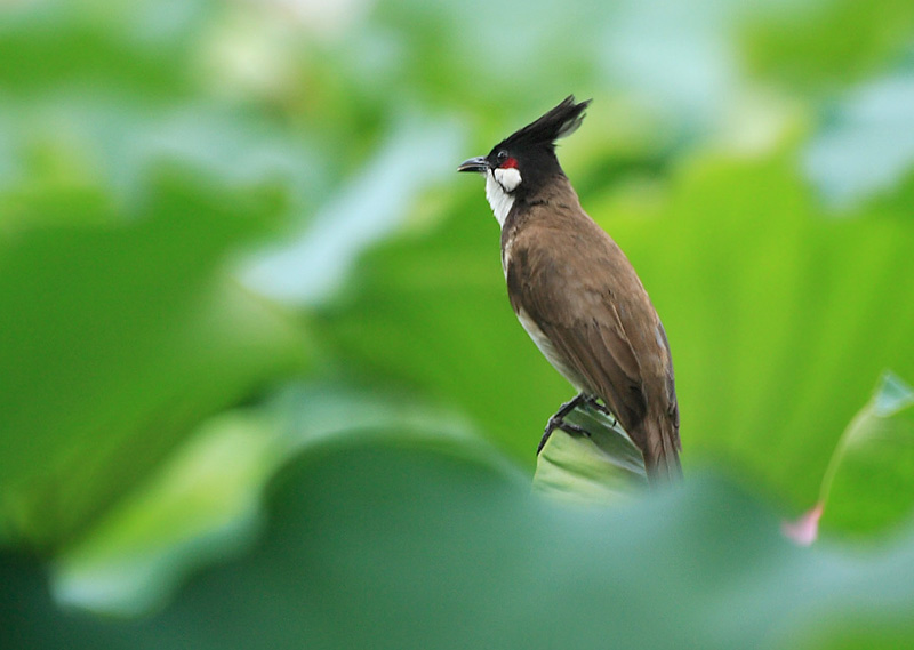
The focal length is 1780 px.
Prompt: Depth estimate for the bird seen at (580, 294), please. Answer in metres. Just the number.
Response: 0.651

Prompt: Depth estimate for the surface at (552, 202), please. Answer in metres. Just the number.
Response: 0.685

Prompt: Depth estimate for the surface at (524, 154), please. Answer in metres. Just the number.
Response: 0.695

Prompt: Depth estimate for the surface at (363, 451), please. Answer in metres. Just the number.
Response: 0.561

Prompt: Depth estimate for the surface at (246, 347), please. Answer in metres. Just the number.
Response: 0.967

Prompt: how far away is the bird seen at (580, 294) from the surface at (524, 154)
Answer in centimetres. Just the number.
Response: 7.3

